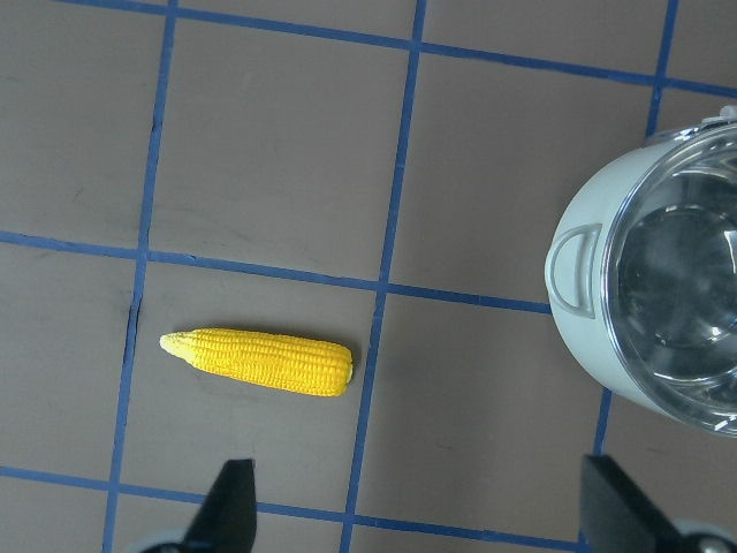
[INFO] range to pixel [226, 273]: 53.0 cm.
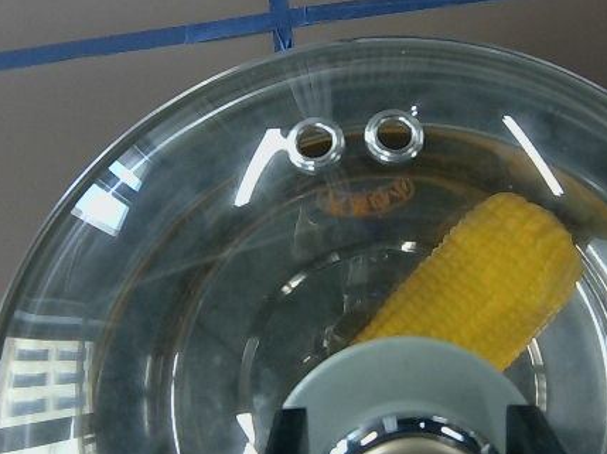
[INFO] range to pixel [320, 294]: 30.3 cm.
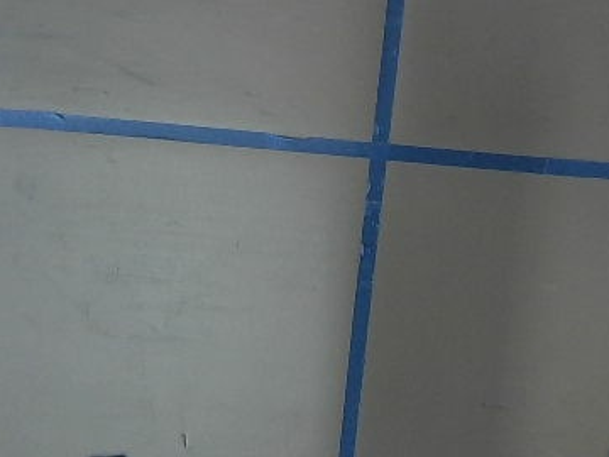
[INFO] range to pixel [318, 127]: 45.7 cm.
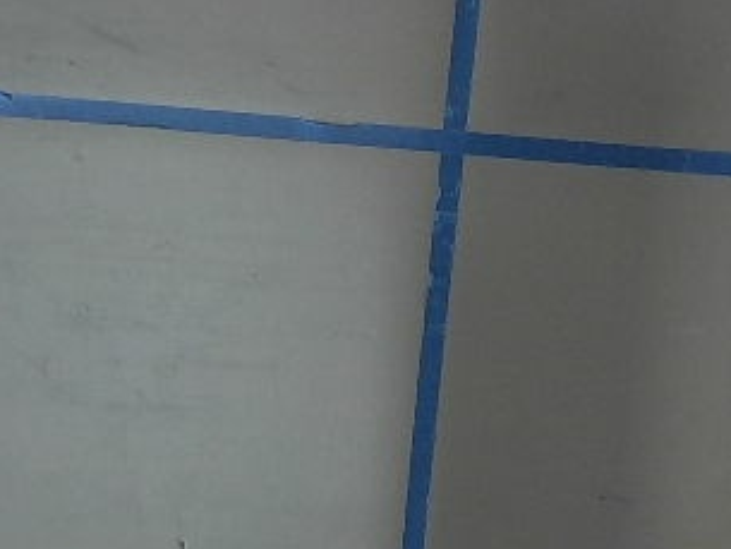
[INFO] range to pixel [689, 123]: 46.1 cm.
